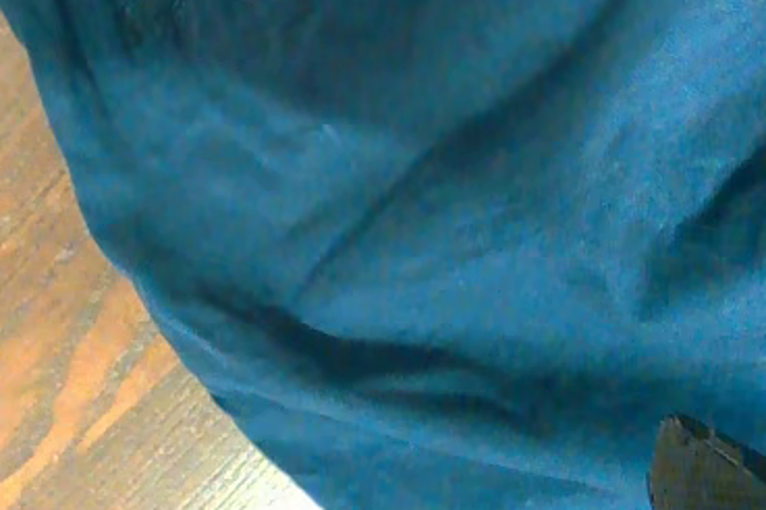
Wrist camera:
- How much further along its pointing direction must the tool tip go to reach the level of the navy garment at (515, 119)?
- 10.7 cm
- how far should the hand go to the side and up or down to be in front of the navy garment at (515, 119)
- right: 5.4 cm, up: 2.3 cm
